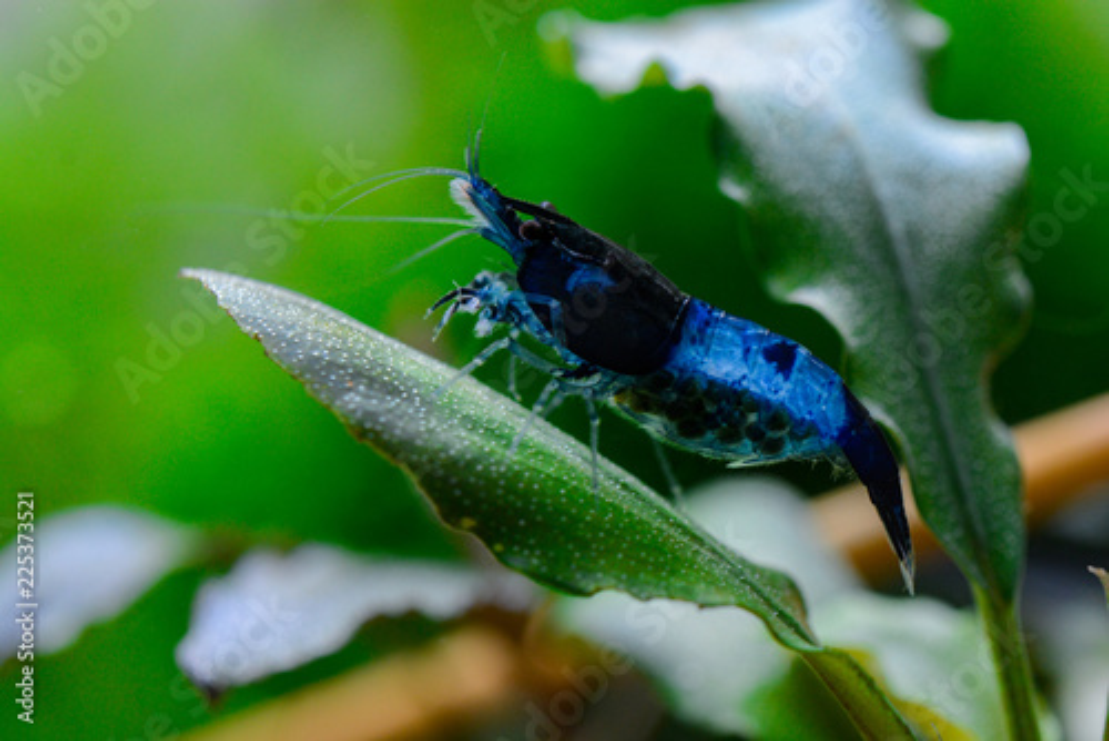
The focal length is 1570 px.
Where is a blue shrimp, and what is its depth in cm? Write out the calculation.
Position in the image: (664, 351)
Edges: (451, 191), (899, 489)
Size in the image = sqrt((899 - 451)**2 + (489 - 191)**2) = 538 px
Real size ~ 2.2 cm
Distance = focal length * real size / size in the image = 1570 * 2.2 / 538 = 6.4 cm
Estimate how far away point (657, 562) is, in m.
0.06
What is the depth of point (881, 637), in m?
0.08
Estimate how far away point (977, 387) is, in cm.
7.4
